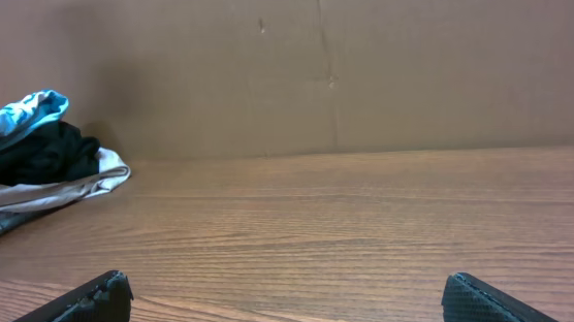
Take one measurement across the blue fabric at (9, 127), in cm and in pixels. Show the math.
True size ≈ 5.8 cm
Endpoints: (1, 110), (16, 141)
Apparent size = √((16 - 1)² + (141 - 110)²) = 34 px
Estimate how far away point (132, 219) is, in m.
0.53
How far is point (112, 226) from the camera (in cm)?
52.3
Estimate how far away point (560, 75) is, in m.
0.49
